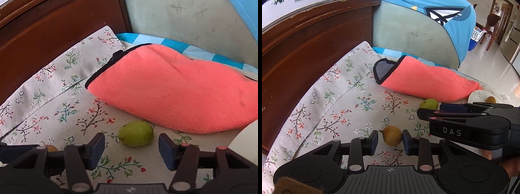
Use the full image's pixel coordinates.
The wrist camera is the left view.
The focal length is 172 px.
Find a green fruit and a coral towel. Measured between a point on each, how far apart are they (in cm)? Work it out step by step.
Green fruit: pixel (136, 134), depth ≈ 16.7 cm
Coral towel: pixel (190, 98), depth ≈ 17.8 cm
Difference in the image plane ≈ 6.9 cm
Depth difference = 17.8 - 16.7 = 1.1 cm
Distance = sqrt(difference in the image plane^2 + depth difference^2) = sqrt(6.9^2 + 1.1^2) = 7.0 cm
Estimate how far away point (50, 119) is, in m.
0.23
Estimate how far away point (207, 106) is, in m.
0.17
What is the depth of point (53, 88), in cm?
28.0
